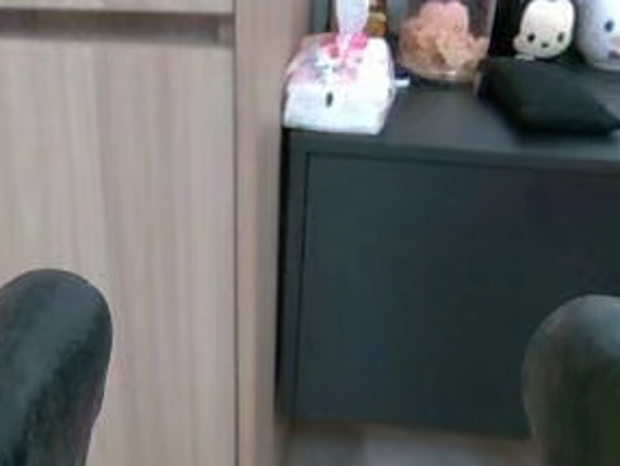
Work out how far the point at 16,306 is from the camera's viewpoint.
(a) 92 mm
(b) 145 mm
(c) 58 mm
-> (a)
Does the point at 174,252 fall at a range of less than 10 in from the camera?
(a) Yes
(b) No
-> (b)
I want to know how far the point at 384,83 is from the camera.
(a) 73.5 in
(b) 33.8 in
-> (b)
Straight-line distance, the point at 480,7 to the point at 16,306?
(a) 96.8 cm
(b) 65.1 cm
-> (a)
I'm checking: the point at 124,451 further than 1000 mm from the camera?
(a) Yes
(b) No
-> (b)
